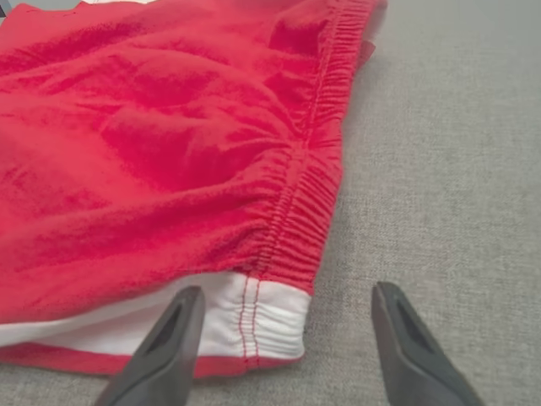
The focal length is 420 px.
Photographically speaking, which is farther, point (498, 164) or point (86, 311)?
point (498, 164)

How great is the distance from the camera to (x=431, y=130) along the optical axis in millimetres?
187

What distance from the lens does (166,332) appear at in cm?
8.7

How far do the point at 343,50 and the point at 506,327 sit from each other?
0.136 m

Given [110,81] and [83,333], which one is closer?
[83,333]

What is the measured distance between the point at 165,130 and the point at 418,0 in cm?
22.2

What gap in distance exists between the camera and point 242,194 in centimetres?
11.6

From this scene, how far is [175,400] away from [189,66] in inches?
6.56

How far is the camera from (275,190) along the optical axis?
117 millimetres

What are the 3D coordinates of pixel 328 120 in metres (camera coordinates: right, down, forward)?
(0.024, -0.034, 0.175)

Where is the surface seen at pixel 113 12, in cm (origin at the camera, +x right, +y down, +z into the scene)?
(-11.3, -13.7, 30.7)

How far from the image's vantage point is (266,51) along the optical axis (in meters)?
0.226

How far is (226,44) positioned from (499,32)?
16.2 centimetres

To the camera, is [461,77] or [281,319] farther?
[461,77]

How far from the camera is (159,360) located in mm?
78

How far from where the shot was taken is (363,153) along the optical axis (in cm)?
18.2

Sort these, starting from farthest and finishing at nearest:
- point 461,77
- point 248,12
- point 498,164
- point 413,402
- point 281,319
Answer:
point 248,12 > point 461,77 > point 498,164 > point 281,319 > point 413,402

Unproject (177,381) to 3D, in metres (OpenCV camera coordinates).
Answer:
(-0.018, 0.035, 0.080)

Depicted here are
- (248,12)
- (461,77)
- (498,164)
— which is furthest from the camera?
(248,12)

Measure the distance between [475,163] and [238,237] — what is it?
0.113 meters

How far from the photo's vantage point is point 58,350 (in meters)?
0.130

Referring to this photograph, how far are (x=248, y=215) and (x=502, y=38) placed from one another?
0.215m

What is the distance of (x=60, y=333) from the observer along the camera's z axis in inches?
4.75
